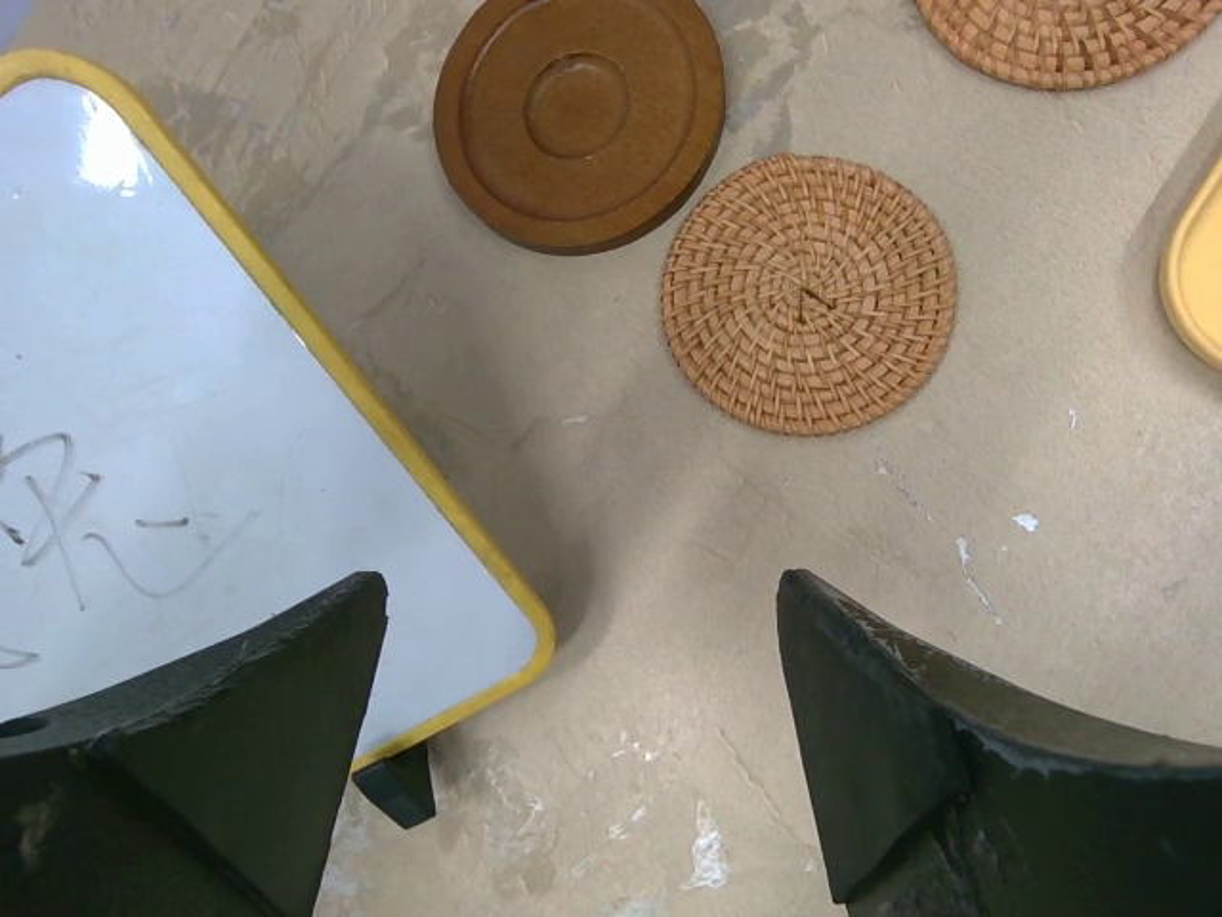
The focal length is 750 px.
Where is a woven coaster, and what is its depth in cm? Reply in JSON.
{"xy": [808, 281], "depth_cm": 25.5}
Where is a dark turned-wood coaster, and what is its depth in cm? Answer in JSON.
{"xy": [579, 109], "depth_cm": 27.5}
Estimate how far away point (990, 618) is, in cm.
24.3
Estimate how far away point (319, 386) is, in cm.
19.8
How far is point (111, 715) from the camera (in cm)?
7.7
